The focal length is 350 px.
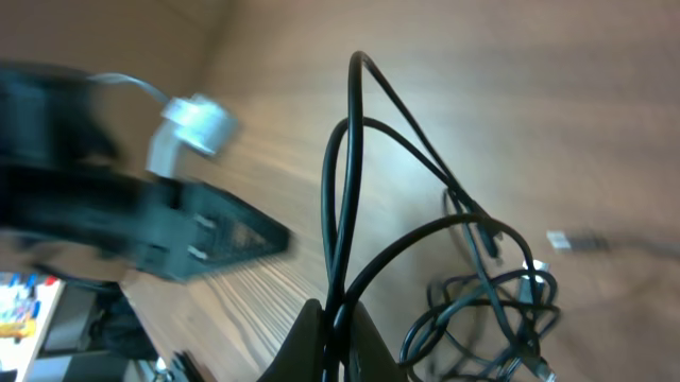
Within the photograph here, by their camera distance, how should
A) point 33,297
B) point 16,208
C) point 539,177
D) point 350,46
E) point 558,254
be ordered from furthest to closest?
point 33,297, point 350,46, point 539,177, point 558,254, point 16,208

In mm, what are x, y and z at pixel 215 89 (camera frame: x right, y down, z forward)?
(-274, -227, 776)

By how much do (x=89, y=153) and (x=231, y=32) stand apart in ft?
2.175

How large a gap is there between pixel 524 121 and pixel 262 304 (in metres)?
0.399

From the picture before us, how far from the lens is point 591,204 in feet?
0.885

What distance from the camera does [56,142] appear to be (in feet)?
0.732

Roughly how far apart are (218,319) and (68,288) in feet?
6.441

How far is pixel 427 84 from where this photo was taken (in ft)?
1.315

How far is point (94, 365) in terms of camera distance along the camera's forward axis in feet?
7.192

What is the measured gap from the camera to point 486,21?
1.218 feet

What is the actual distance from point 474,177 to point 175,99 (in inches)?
31.01

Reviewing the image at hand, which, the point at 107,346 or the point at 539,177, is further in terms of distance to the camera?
the point at 107,346

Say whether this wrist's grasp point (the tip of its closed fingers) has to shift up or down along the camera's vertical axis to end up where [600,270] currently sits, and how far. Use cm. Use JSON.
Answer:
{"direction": "down", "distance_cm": 2.5}

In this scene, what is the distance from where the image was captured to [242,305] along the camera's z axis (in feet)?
1.710

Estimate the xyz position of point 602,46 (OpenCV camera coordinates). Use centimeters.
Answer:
(22.8, -12.4, 29.2)

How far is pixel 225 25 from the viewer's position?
83.3 centimetres

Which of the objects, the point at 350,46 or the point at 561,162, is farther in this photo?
the point at 350,46

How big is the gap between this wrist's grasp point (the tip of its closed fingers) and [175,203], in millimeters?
174

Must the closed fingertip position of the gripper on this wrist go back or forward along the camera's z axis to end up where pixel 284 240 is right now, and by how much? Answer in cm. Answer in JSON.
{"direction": "forward", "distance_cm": 15.5}

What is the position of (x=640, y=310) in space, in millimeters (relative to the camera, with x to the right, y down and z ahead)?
(210, 83, 237)

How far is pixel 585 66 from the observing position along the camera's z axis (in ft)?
0.974

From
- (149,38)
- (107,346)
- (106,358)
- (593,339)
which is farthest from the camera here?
(106,358)

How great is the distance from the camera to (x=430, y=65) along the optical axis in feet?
1.329

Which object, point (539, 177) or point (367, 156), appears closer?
point (539, 177)

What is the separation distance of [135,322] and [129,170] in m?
1.354

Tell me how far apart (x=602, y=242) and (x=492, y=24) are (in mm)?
244

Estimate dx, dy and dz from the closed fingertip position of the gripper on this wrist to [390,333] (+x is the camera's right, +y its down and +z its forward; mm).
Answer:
(56, 113, 258)
